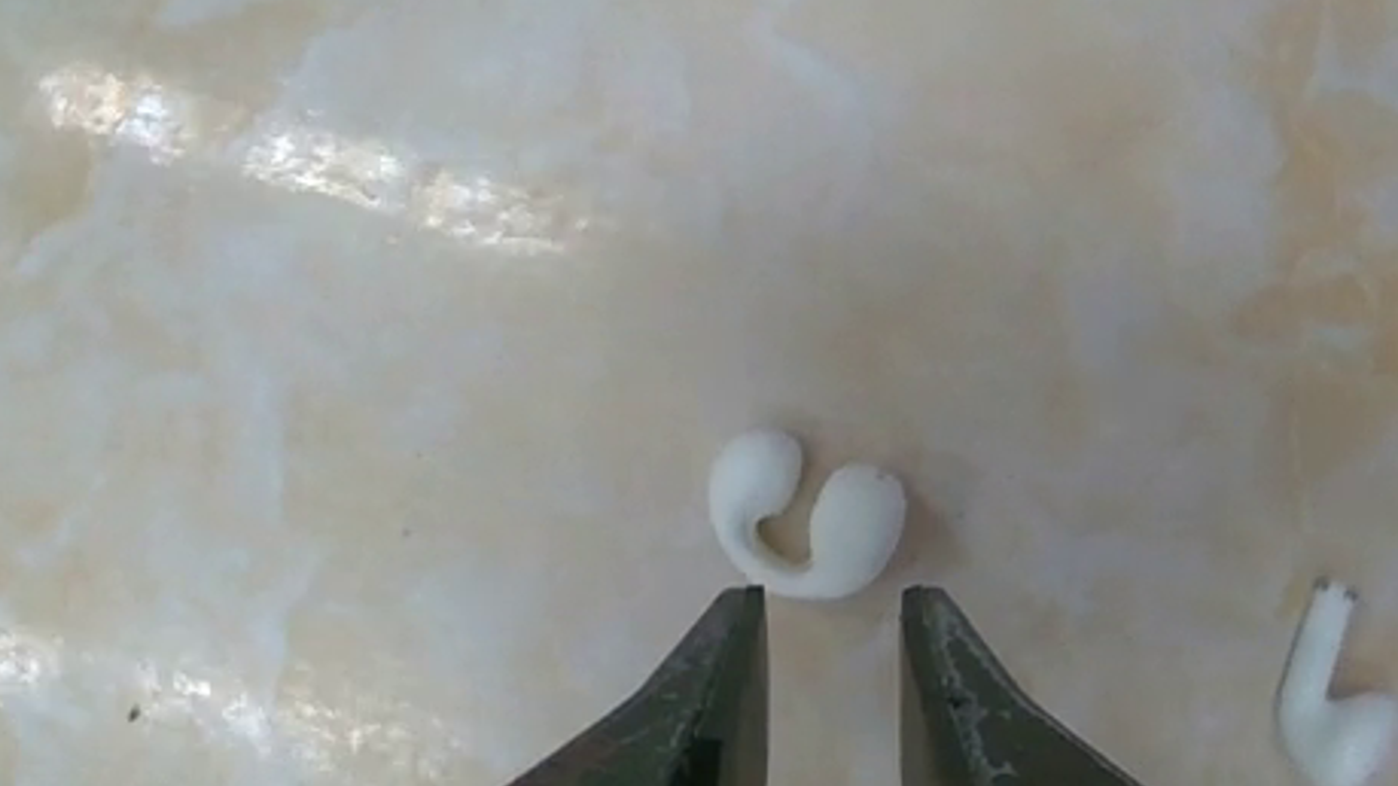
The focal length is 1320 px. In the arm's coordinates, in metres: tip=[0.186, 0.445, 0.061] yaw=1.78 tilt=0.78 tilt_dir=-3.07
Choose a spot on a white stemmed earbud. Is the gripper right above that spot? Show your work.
White stemmed earbud: at (854, 525)
Going straight down, the gripper lands at: (799, 553)
Gap right in the image ≈ 0.007 m
Gap up in the image ≈ 0.005 m
Image right, in the arm's axes = (cos(yaw), sin(yaw)) = (cos(1.78), sin(1.78)) = (-0.208, 0.978)
Image up, in the arm's axes = (-sin(yaw), cos(yaw)) = (-0.978, -0.208)
Move = gap right × image right + gap up × image up = 0.007 × (-0.208, 0.978) + 0.005 × (-0.978, -0.208) = (-0.006, 0.006) m
New position = tip + move = (0.186, 0.445) + (-0.006, 0.006) = (0.180, 0.451) m
Distance to move = √((-0.006)² + 0.006²) = 0.008 m
Lined up (within 0.02 m)? 0.008 < 0.02, so yes
